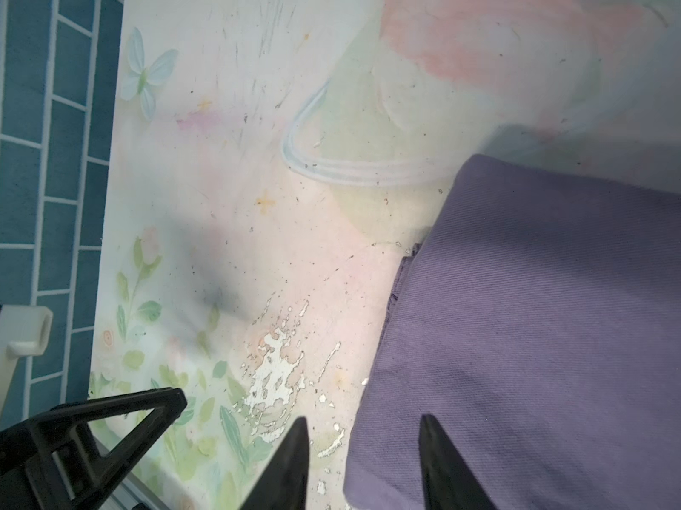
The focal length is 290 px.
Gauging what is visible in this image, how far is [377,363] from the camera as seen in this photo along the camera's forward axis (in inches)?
7.28

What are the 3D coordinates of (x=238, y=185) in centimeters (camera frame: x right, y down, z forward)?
(-10.3, -6.6, 30.4)

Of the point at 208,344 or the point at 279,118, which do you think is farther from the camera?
the point at 208,344

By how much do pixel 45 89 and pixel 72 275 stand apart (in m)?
0.231

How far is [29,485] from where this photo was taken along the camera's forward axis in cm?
15.3

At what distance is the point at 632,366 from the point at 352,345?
0.574ft

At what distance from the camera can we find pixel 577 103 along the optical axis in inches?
6.69

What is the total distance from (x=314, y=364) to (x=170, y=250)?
226 mm

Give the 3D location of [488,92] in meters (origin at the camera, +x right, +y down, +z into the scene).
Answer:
(0.102, -0.104, 0.194)

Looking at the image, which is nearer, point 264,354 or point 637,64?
point 637,64

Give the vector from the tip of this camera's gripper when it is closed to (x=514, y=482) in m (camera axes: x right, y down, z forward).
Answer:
(0.091, 0.065, 0.056)

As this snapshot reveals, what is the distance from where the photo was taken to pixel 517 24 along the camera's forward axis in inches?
7.31

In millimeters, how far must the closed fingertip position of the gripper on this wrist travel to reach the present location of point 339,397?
169

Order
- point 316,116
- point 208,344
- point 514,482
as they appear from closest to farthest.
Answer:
point 514,482 < point 316,116 < point 208,344

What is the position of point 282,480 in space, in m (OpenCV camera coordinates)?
(-0.013, 0.050, 0.067)

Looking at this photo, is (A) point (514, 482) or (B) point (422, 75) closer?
(A) point (514, 482)

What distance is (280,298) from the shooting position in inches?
10.99

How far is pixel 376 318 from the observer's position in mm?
232

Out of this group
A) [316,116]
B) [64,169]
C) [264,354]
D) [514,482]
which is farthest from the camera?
[64,169]

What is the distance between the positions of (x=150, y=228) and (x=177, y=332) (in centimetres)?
12.7

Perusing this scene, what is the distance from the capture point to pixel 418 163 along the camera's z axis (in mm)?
216

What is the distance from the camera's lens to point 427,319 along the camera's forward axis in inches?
6.62

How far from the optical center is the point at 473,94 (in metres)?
0.198

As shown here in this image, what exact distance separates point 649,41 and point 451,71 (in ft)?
0.353

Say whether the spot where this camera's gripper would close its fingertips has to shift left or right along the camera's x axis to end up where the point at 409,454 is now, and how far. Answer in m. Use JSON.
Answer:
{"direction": "right", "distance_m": 0.038}

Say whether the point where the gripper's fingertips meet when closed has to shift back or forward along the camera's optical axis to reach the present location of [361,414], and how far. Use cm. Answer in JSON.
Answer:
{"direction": "forward", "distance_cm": 9.7}

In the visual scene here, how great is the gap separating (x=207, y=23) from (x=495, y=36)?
0.295 meters
